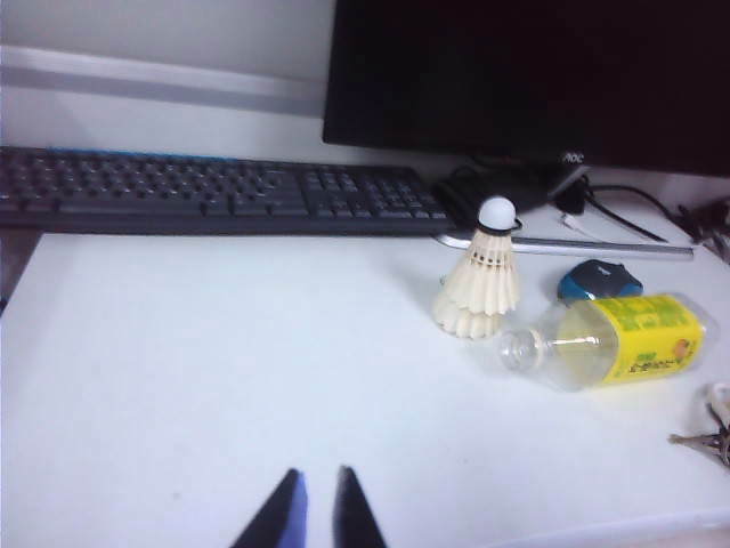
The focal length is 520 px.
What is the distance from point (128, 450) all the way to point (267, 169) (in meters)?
0.340

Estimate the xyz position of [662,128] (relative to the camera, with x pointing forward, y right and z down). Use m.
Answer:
(0.566, 0.312, -0.160)

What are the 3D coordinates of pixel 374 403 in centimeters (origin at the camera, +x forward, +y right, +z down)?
(34.8, 0.0, 8.6)

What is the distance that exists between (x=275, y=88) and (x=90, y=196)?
216mm

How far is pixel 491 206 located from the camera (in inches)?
15.24

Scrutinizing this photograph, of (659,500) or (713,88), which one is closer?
(659,500)

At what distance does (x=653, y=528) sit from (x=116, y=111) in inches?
22.79

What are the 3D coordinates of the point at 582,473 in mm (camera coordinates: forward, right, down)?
(334, 133, 127)

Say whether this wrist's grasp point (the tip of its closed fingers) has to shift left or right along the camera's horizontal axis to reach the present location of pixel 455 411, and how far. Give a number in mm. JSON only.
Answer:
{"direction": "right", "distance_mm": 65}

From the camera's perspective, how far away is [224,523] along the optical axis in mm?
264

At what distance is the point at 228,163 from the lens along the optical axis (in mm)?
549

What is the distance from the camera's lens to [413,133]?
20.23 inches

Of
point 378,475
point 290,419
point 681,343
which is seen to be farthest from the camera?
point 681,343

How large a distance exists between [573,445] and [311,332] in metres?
0.200

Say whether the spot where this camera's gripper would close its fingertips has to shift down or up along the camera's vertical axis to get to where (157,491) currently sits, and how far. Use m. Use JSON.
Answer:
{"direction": "down", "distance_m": 0.075}

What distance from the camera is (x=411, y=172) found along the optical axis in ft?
2.004

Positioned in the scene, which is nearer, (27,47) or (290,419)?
(290,419)

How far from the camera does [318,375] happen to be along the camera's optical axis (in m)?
0.361

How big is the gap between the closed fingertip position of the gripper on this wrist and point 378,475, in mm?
224

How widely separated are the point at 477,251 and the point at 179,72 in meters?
0.355

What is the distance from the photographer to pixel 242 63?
0.543 metres

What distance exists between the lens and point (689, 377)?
1.421 feet

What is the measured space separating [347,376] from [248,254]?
0.165 metres

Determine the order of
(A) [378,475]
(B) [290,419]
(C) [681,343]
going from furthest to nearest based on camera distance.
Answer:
1. (C) [681,343]
2. (B) [290,419]
3. (A) [378,475]

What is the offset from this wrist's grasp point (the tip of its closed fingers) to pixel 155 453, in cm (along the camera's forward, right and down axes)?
(19.4, -11.2, 6.1)

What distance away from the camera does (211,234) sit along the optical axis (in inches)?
18.77

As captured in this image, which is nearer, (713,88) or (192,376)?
(192,376)
